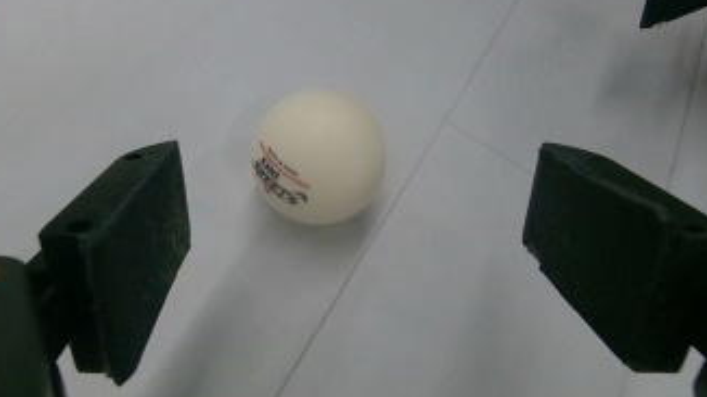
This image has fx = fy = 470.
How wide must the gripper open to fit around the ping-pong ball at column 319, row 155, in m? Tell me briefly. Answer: 0.037 m, roughly.
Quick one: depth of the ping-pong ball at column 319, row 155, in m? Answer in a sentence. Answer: I'd estimate 0.123 m.
